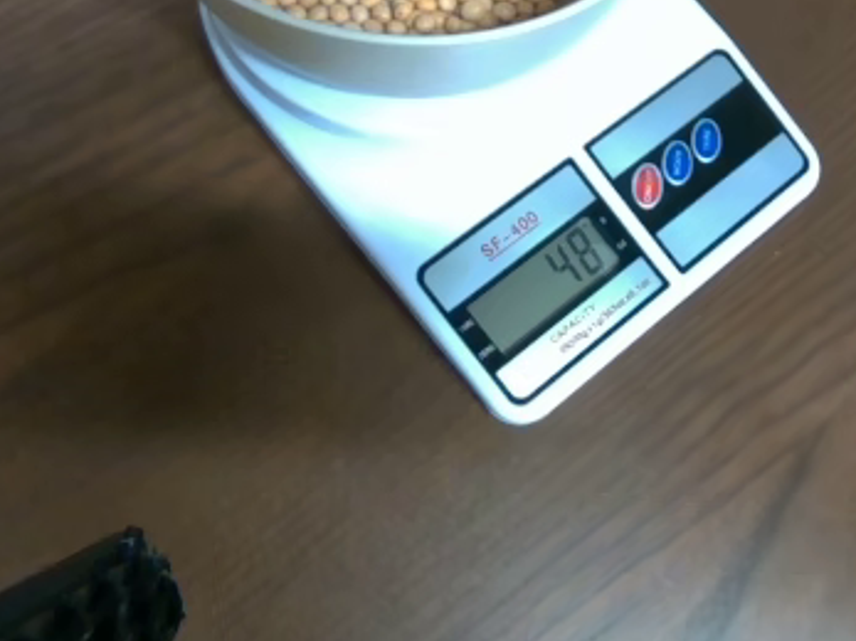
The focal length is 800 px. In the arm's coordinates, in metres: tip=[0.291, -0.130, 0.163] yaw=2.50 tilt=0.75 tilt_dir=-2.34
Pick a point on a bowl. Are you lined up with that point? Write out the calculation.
Bowl: pixel (307, 43)
Where the gripper would land if it went straight down: (466, 556)
Error right in the image ≈ -0.046 m
Error up in the image ≈ 0.119 m
Image right, in the arm's axes = (cos(yaw), sin(yaw)) = (cos(2.50), sin(2.50)) = (-0.801, 0.598)
Image up, in the arm's axes = (-sin(yaw), cos(yaw)) = (-0.598, -0.801)
Move = error right * image right + error up * image up = -0.046 * (-0.801, 0.598) + 0.119 * (-0.598, -0.801) = (-0.034, -0.123) m
Target = tip + move = (0.291, -0.130) + (-0.034, -0.123) = (0.257, -0.253) m
Distance to move = sqrt((-0.034)^2 + (-0.123)^2) = 0.128 m
Lined up (within 0.02 m)? 0.128 >= 0.02, so no
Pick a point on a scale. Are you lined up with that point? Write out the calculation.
Scale: pixel (546, 198)
Where the gripper would land if it went straight down: (466, 556)
Error right in the image ≈ 0.022 m
Error up in the image ≈ 0.116 m
Image right, in the arm's axes = (cos(yaw), sin(yaw)) = (cos(2.50), sin(2.50)) = (-0.801, 0.598)
Image up, in the arm's axes = (-sin(yaw), cos(yaw)) = (-0.598, -0.801)
Move = error right * image right + error up * image up = 0.022 * (-0.801, 0.598) + 0.116 * (-0.598, -0.801) = (-0.087, -0.080) m
Target = tip + move = (0.291, -0.130) + (-0.087, -0.080) = (0.204, -0.210) m
Distance to move = sqrt((-0.087)^2 + (-0.080)^2) = 0.118 m
Lined up (within 0.02 m)? 0.118 >= 0.02, so no
